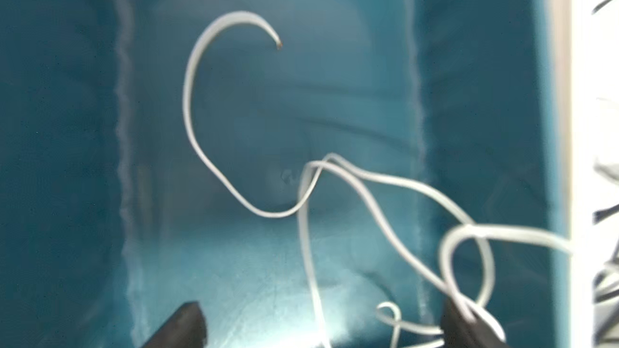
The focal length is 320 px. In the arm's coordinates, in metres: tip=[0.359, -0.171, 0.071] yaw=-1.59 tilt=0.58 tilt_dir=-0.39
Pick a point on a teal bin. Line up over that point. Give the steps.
Teal bin: pixel (50, 105)
Going straight down, the gripper lands at: (285, 267)
Offset right in the picture ≈ -0.077 m
Offset up in the picture ≈ 0.061 m
Picture right, in the arm's axes = (cos(yaw), sin(yaw)) = (cos(-1.59), sin(-1.59)) = (-0.019, -1.000)
Picture up, in the arm's axes = (-sin(yaw), cos(yaw)) = (1.000, -0.019)
Move = offset right × picture right + offset up × picture up = -0.077 × (-0.019, -1.000) + 0.061 × (1.000, -0.019) = (0.062, 0.076) m
Goal = tip + move = (0.359, -0.171) + (0.062, 0.076) = (0.421, -0.095) m
Distance to move = √(0.062² + 0.076²) = 0.098 m
Lined up before the move (within 0.02 m)? 0.098 ≥ 0.02, so no
